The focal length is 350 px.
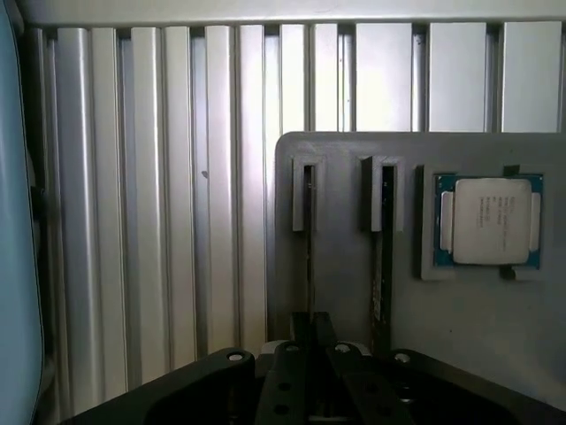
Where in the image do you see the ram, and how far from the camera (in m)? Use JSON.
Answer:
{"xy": [309, 257], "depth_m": 0.184}

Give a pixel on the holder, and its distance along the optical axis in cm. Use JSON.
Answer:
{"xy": [345, 266], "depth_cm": 18.5}

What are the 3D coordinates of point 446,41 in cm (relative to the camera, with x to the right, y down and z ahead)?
(8.8, -9.4, 18.5)

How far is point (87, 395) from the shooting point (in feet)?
0.651

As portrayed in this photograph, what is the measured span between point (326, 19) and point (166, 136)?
0.351ft

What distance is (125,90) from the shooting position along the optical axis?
0.626ft

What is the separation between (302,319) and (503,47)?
0.585 ft

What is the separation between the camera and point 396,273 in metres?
0.185

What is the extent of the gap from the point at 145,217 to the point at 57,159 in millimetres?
59

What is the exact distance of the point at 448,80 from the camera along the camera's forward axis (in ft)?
0.609

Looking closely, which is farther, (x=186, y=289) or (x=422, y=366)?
(x=186, y=289)

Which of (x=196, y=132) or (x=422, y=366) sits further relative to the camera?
(x=196, y=132)

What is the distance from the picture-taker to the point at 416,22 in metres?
0.185

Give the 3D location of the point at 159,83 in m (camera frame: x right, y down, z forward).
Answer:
(-0.067, -0.073, 0.190)

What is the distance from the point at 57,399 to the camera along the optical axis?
0.199 m

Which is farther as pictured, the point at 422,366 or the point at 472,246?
the point at 472,246

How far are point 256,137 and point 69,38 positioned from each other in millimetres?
115

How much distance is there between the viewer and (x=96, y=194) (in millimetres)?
193

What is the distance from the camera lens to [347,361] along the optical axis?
100 mm
